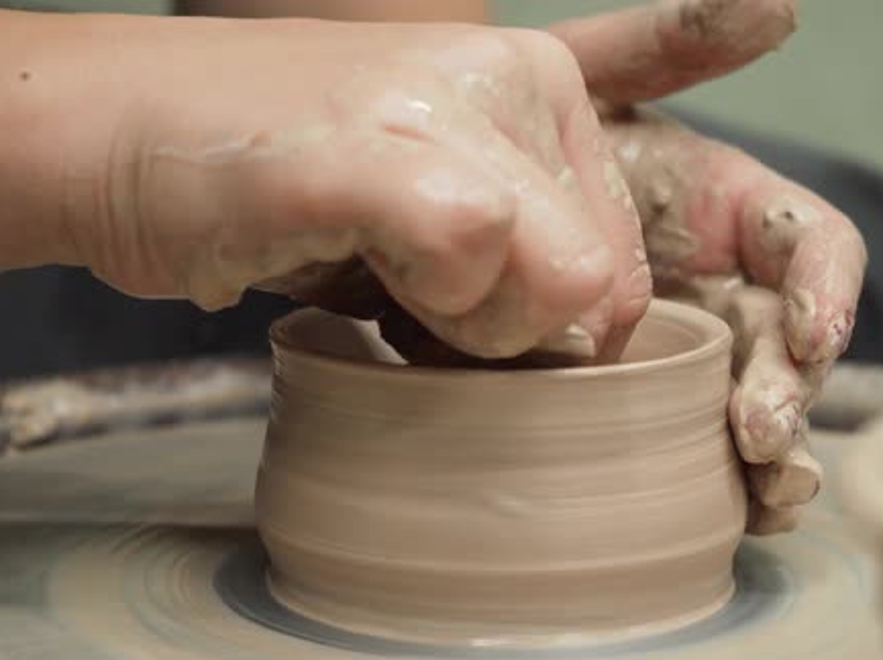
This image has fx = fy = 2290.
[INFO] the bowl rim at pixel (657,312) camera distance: 23.4 inches
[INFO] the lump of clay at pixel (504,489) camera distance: 20.1 inches
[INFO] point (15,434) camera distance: 28.1 inches
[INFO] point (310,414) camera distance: 20.9 inches
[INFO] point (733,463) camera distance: 21.6 inches
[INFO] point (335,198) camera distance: 19.0 inches
